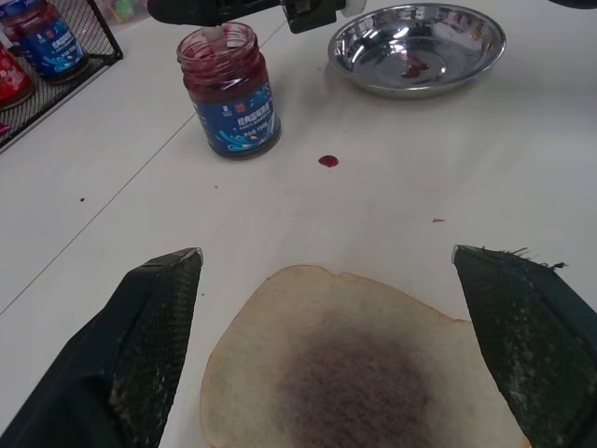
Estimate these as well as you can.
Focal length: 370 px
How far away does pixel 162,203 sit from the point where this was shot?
roughly 10.5 inches
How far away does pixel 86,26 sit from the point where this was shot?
roughly 16.7 inches
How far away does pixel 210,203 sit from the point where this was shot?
roughly 10.1 inches
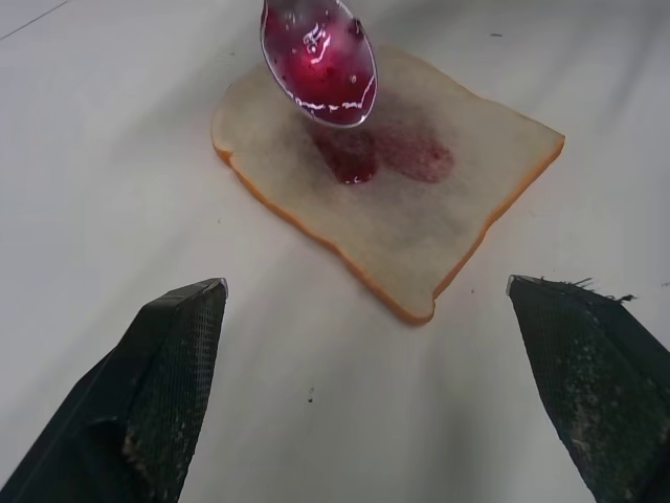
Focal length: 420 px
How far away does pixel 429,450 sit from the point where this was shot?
roughly 5.0 inches
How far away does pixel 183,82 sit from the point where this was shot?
roughly 8.2 inches
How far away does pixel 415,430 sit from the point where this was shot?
roughly 5.1 inches
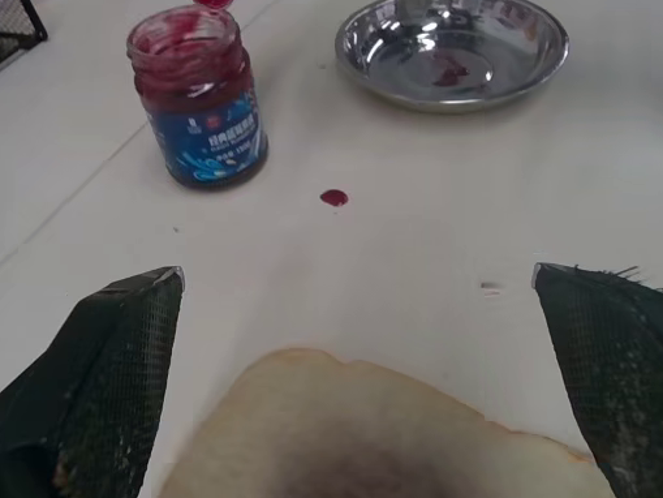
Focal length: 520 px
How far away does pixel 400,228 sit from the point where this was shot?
roughly 9.8 inches
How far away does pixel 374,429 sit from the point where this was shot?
roughly 6.9 inches
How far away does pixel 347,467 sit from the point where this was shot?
roughly 6.6 inches
